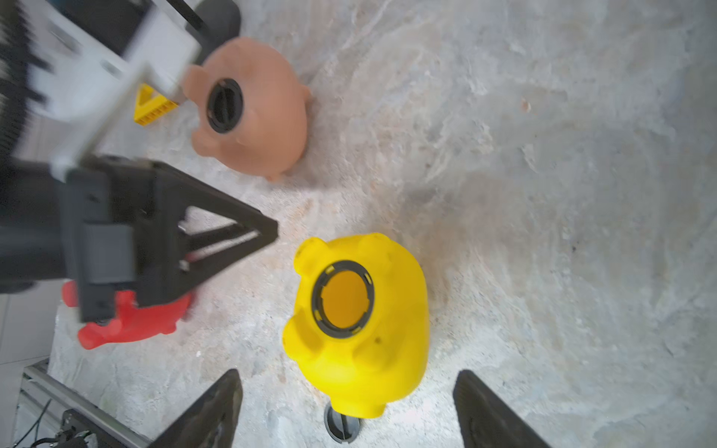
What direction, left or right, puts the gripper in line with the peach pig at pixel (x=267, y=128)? My answer: left.
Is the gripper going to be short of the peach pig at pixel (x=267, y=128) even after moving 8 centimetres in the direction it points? yes
